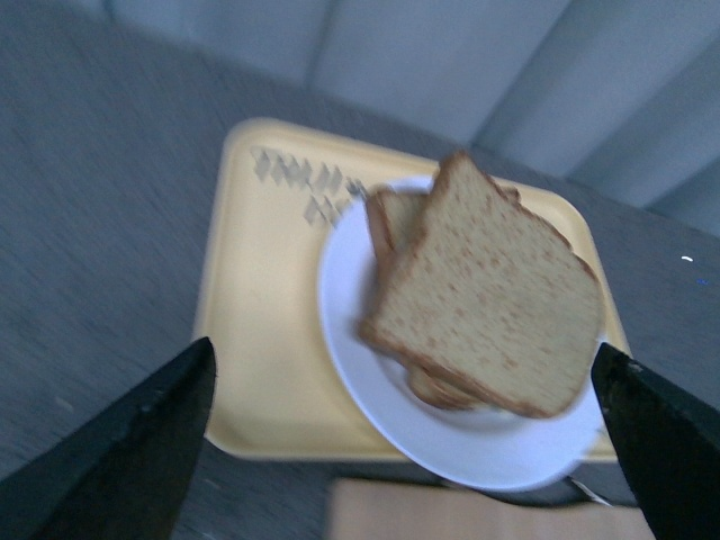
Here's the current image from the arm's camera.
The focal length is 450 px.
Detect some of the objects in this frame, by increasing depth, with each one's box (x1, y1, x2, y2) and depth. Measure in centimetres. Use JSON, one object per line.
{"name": "bread slice", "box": [359, 152, 603, 417], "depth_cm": 24.2}
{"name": "white plate", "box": [318, 202, 603, 492], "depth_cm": 25.0}
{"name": "bread slice", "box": [366, 187, 520, 410], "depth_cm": 26.8}
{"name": "beige plastic tray", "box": [194, 119, 629, 460], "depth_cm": 31.6}

